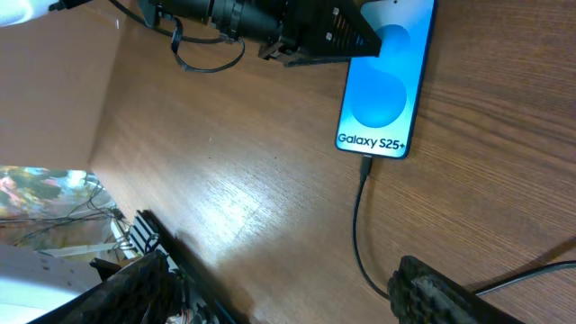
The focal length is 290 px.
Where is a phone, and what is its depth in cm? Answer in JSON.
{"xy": [384, 76], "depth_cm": 29.4}
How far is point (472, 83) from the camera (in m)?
0.251
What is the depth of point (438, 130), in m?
0.265
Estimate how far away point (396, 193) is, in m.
0.283
